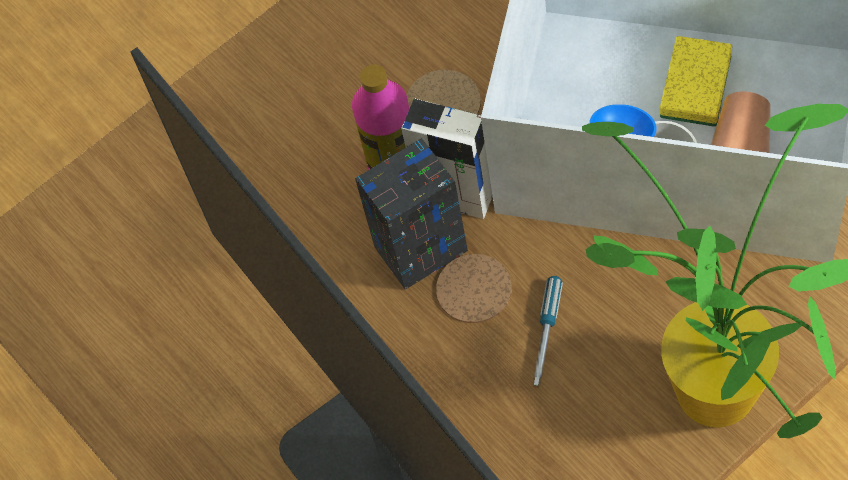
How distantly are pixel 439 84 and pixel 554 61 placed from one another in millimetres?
147

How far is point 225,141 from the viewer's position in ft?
7.295

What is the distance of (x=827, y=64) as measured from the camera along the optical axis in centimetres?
217.9

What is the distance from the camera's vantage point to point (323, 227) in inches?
84.69

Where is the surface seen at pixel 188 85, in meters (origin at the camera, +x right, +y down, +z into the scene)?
(-0.301, -0.198, 2.269)

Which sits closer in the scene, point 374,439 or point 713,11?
point 374,439

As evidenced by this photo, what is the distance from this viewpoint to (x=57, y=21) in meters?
3.102

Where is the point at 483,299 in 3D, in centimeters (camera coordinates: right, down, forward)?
(7.0, 7.0, 207.9)

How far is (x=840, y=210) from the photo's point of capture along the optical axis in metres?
1.945

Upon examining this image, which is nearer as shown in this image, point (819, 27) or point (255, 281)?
point (255, 281)

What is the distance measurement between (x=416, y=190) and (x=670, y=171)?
0.921 ft

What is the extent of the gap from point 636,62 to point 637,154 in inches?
11.94

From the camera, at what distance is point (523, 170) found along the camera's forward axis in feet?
6.646

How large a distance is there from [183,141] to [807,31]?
2.772ft

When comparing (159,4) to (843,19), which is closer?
(843,19)

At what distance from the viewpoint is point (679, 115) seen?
215.2cm

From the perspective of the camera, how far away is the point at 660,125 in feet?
6.790
